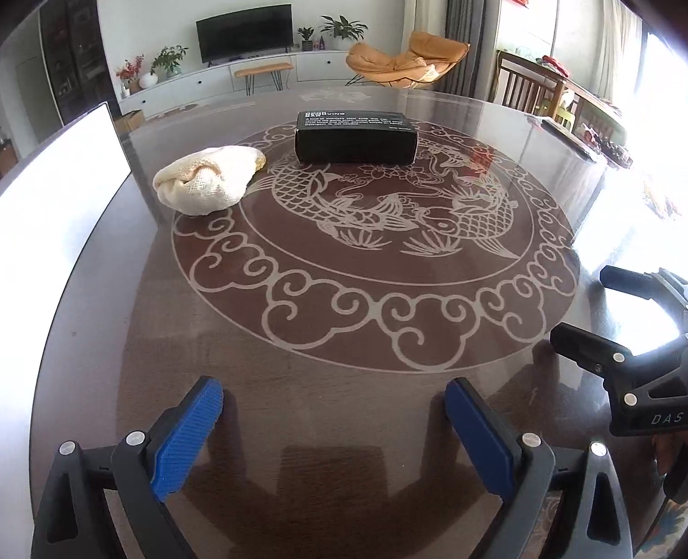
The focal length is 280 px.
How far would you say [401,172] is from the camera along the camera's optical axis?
0.751 ft

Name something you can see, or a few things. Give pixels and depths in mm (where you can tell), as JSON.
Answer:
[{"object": "glossy dark round table", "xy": [338, 340], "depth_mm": 129}, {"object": "orange lounge chair", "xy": [404, 61]}]

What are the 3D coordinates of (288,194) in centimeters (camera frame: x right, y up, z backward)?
(-4.1, 6.4, -20.2)

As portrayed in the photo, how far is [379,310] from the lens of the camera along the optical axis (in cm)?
14.0

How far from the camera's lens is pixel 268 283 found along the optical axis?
0.490 feet

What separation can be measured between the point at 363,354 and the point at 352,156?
0.572 ft

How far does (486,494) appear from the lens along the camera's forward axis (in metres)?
0.083

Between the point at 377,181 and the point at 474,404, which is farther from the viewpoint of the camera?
the point at 377,181

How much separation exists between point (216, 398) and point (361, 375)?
0.211 feet

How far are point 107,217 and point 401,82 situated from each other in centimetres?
189.8

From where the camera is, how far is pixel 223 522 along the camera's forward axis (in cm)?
7.3

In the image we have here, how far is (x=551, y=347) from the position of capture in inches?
5.04

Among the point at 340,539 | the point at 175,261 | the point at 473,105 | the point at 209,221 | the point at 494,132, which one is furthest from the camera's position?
the point at 473,105

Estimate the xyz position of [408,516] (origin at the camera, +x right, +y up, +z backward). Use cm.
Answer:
(2.7, -9.3, -7.9)

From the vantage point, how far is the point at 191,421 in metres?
0.079

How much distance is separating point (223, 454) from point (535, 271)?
214 millimetres

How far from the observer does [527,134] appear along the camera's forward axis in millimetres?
379
